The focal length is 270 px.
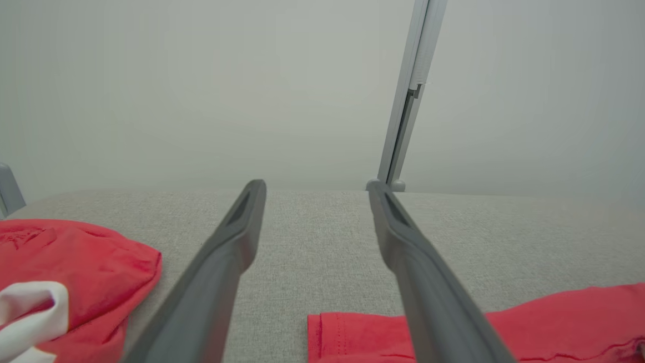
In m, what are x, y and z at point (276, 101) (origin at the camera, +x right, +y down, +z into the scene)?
(-0.109, -0.188, 0.631)

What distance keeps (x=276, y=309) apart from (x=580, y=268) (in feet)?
1.154

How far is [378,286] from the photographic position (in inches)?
10.35

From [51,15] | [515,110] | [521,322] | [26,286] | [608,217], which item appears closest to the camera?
[26,286]

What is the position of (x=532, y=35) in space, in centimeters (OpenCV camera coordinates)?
(48.9, -34.1, 59.6)

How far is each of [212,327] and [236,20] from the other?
626 millimetres

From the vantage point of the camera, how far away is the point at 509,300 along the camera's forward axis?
260 mm

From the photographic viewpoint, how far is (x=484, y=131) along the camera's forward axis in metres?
0.706

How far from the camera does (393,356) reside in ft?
0.604

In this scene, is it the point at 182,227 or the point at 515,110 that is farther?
the point at 515,110

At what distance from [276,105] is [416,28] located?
1.173 feet

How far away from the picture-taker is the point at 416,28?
57.7cm

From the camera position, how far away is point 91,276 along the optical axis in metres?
0.184

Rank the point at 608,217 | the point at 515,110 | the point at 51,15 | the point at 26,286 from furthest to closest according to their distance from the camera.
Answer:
the point at 515,110 > the point at 51,15 > the point at 608,217 > the point at 26,286

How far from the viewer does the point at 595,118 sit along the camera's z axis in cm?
70.7

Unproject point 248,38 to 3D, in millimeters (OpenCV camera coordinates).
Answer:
(-157, -304, 564)

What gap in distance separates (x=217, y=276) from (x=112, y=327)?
174 millimetres

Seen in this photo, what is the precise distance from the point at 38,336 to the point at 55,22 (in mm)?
672

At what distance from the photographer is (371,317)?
8.71 inches

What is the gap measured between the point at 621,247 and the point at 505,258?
216 millimetres

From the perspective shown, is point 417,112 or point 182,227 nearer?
point 182,227

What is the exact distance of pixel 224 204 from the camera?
1.245 ft

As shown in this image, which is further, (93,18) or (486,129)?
(486,129)
